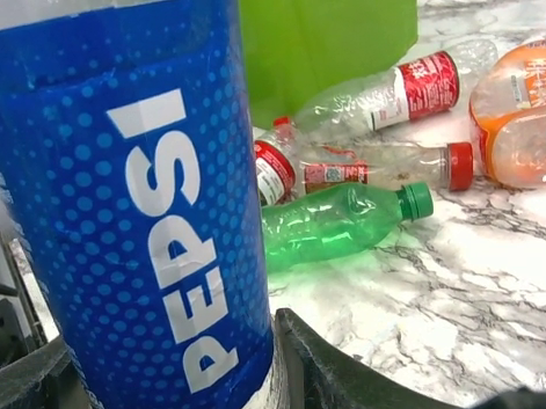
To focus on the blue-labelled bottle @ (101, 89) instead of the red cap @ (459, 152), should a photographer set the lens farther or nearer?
nearer
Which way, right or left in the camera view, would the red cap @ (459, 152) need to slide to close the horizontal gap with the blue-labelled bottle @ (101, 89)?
left
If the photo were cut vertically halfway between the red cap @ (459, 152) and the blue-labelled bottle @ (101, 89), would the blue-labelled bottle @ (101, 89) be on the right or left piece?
left
